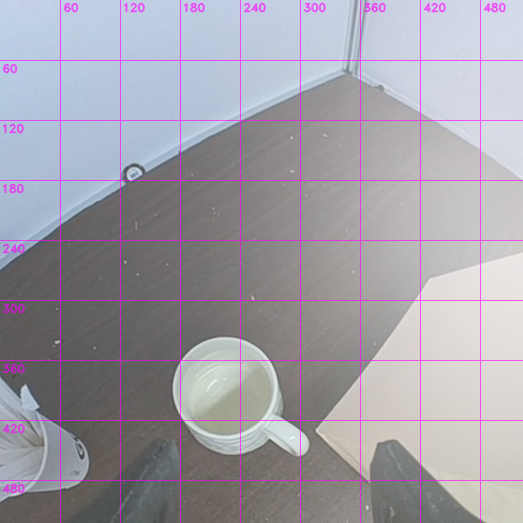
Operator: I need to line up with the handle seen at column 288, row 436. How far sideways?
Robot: 0.011 m to the right.
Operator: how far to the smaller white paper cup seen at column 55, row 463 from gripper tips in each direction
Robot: 0.188 m to the left, 0.173 m down, 0.098 m forward.
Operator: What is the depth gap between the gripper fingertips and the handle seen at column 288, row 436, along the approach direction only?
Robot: 0.143 m.
